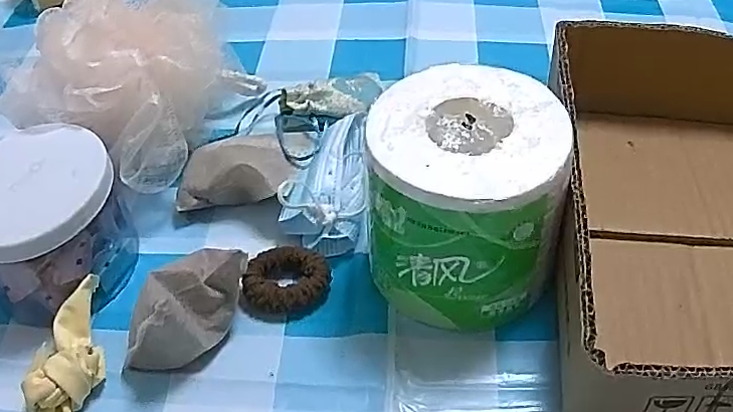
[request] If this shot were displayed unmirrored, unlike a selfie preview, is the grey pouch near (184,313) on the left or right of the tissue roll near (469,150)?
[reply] left
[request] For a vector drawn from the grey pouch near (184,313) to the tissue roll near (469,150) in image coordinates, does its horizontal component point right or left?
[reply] right
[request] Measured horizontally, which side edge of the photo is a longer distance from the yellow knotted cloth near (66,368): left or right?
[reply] right
